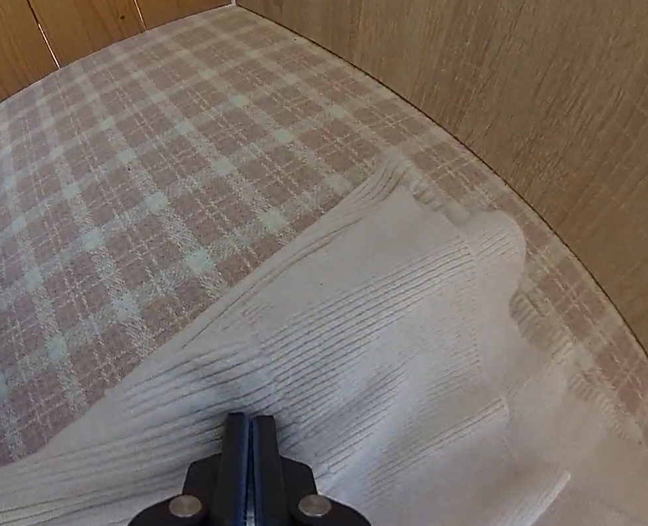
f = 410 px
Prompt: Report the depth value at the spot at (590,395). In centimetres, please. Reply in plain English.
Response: The depth is 14.4 cm.

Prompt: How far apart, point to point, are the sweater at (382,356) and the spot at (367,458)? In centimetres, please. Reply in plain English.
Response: Roughly 3.2 cm in a straight line.

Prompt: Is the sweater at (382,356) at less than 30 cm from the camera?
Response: Yes.

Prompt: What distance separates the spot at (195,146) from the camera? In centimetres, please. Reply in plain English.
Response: About 23.7 cm.

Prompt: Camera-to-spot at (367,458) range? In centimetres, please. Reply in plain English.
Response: It's 11.3 cm away.

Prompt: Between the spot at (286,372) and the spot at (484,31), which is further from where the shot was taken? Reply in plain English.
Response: It's the spot at (484,31).

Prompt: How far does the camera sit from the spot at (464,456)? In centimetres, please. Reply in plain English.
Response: The depth is 12.0 cm.

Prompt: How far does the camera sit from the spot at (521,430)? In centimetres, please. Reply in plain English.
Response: 12.9 cm.

